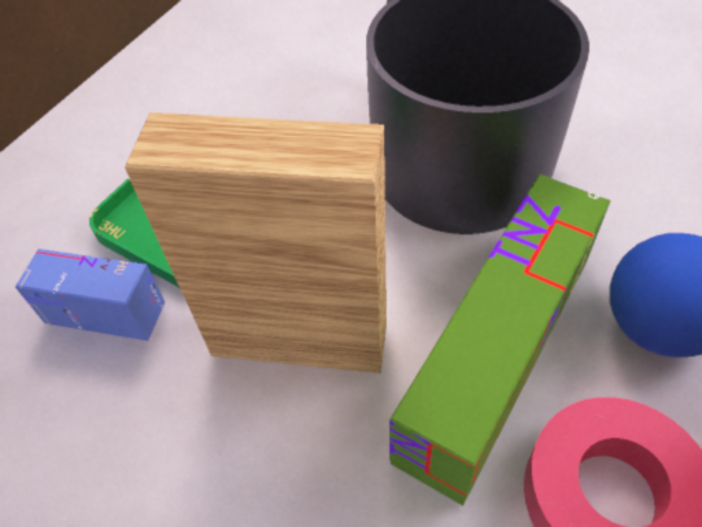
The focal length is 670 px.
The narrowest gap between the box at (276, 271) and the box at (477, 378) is 2.3 centimetres.
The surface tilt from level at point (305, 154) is 0 deg.
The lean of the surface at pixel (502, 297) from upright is 90 deg.
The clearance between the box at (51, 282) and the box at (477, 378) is 12.3 centimetres.
